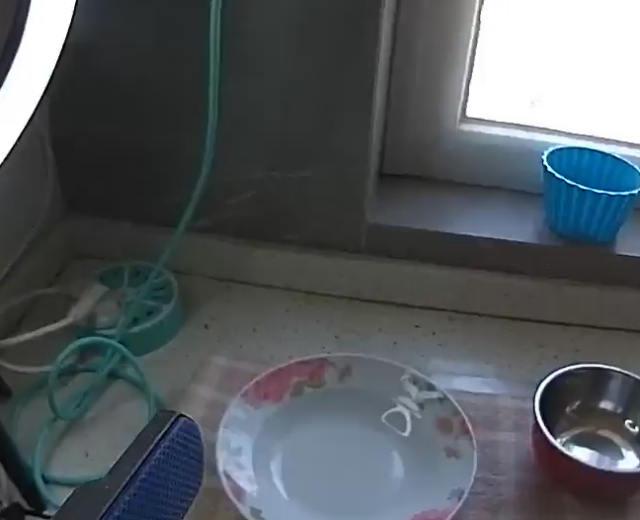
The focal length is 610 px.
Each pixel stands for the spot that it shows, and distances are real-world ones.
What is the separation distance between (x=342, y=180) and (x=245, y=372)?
205 mm

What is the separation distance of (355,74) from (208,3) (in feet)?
0.494

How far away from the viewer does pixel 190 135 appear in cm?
58.9

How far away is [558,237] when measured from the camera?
1.913 ft

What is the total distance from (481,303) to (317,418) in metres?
0.236

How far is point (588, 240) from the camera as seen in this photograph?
574mm

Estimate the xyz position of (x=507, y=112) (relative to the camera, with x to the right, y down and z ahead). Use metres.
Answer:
(0.213, -0.172, 0.662)

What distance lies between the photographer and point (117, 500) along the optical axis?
0.088 m

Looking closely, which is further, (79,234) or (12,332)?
(79,234)

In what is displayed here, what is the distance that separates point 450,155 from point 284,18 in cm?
26.0

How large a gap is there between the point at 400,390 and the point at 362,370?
3.3 centimetres

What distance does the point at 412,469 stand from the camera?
0.418 meters

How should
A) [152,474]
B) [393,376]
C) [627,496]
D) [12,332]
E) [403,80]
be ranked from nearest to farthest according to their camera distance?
1. [152,474]
2. [627,496]
3. [393,376]
4. [12,332]
5. [403,80]

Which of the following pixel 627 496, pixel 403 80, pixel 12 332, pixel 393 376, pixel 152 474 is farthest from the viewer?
pixel 403 80

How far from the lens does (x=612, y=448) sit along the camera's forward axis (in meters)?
0.408

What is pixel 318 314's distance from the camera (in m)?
0.617

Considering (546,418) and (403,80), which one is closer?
(546,418)

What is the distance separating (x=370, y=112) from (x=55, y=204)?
0.379 meters

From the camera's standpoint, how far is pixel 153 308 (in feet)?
1.884

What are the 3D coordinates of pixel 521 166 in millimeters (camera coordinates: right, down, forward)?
(226, -106, 651)

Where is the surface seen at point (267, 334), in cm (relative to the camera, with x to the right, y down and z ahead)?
(-5.3, 7.2, 59.1)

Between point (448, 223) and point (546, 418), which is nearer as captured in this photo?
point (546, 418)

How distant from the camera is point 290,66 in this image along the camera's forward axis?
528mm
